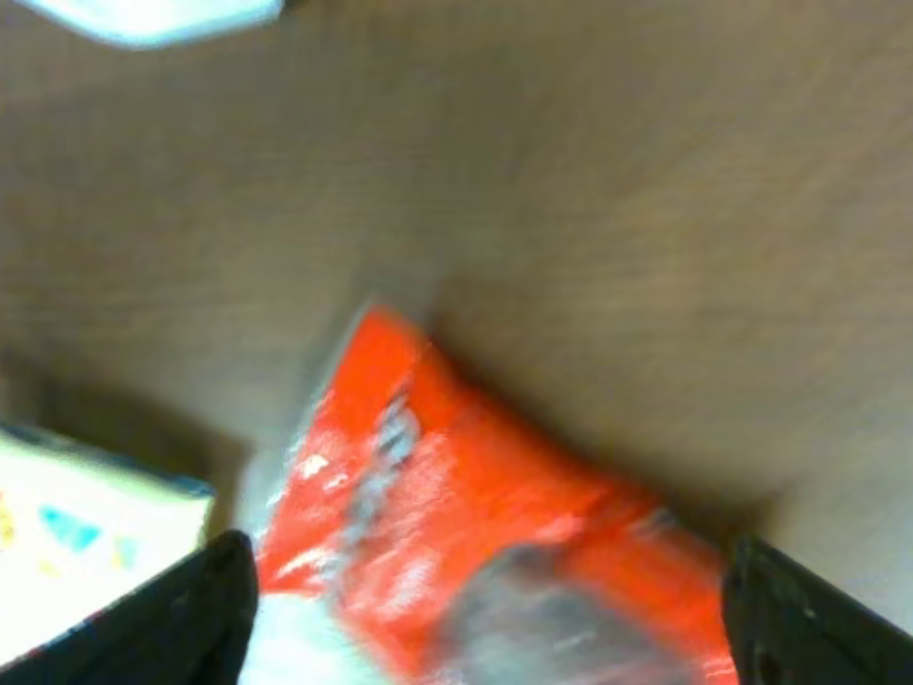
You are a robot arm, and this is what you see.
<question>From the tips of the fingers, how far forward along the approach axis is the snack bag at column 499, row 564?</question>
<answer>49 millimetres.</answer>
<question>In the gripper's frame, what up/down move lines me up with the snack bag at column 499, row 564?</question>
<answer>Down: 48 millimetres.</answer>
